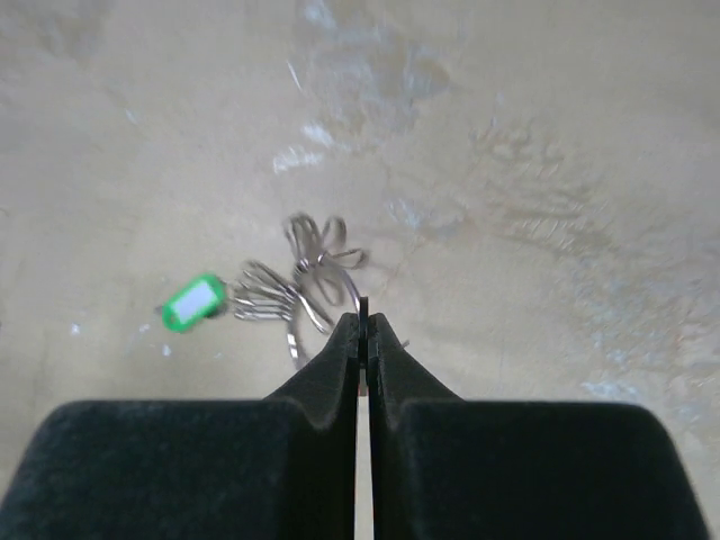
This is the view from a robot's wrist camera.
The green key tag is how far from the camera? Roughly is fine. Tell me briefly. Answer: From where the picture was taken, the green key tag is about 28cm away.
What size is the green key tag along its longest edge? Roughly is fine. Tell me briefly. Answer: The longest side of the green key tag is approximately 5cm.
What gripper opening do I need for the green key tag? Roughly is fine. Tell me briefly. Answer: The width across the green key tag works out to 2cm.
